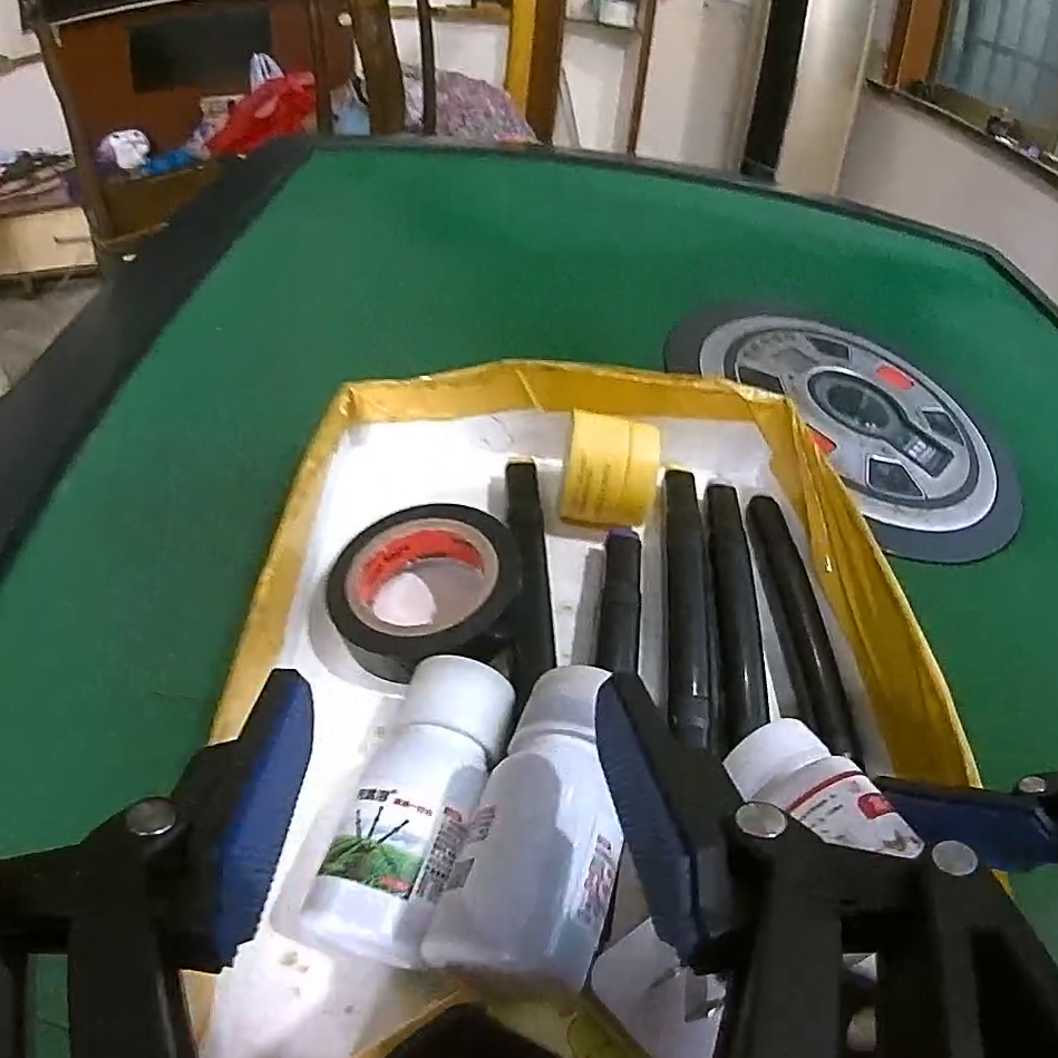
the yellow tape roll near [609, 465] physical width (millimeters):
33
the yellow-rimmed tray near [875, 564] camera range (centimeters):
19
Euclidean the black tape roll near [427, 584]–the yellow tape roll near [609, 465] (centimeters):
7
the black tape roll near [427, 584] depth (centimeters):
22
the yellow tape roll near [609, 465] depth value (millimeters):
232
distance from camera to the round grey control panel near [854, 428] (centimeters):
32
